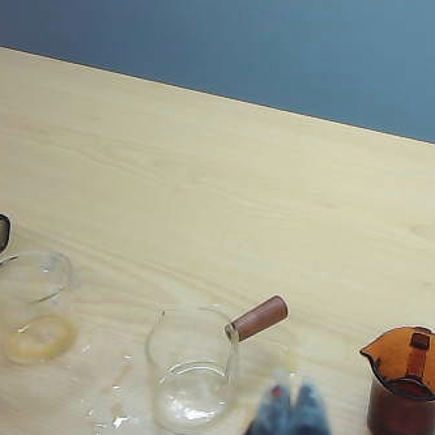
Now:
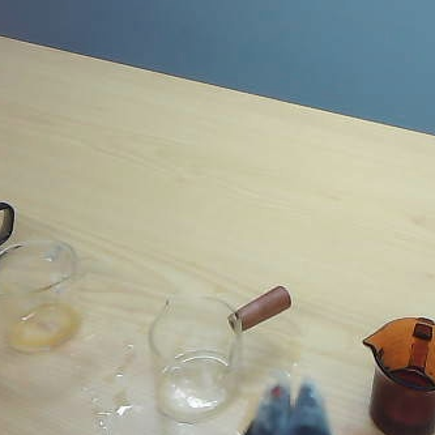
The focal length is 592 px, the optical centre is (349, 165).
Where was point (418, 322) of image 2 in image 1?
[415, 331]
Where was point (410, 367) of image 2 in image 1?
[408, 377]
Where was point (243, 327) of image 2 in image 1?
[240, 337]
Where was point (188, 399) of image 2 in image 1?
[185, 410]
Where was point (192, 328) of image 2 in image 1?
[189, 339]
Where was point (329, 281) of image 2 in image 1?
[327, 290]
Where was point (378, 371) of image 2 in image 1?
[375, 381]
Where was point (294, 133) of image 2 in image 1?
[291, 142]
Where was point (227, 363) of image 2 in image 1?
[224, 374]
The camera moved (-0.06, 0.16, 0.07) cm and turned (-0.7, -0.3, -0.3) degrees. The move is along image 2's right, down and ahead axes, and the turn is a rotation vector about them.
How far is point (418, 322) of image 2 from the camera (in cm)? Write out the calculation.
Same point in image 1: (415, 331)
Lens distortion: small
With the camera's turn undone = (415, 331) rotated by (0.7, 0.3, 0.3) degrees = (417, 324)
Disparity in y = 324 − 322 = 2 px, too small to triangulate
Estimated depth ≈ 41.6 cm
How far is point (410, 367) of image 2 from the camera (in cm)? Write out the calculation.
Same point in image 1: (408, 377)
Lens distortion: small
With the camera's turn undone = (408, 377) rotated by (0.7, 0.3, 0.3) degrees = (410, 369)
Disparity in y = 369 − 367 = 2 px, too small to triangulate
Estimated depth ≈ 42.6 cm
